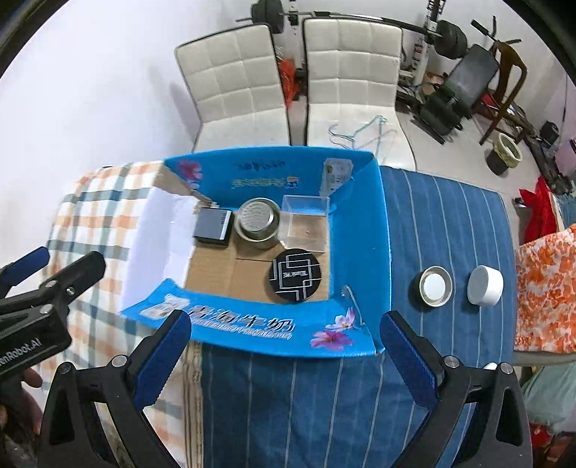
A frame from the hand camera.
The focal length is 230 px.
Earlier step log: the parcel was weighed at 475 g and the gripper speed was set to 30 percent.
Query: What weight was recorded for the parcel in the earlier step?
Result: The parcel's recorded weight was 475 g.
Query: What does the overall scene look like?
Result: A gripper reaches over a table covered with striped and checked cloth, where a floral-patterned container holds several small items. Pale chairs stand behind the table, with gym weights and other household things on the floor beyond.
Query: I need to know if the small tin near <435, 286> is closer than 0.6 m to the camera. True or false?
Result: true
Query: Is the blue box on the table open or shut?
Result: The blue box is open.
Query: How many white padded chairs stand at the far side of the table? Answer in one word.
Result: Two
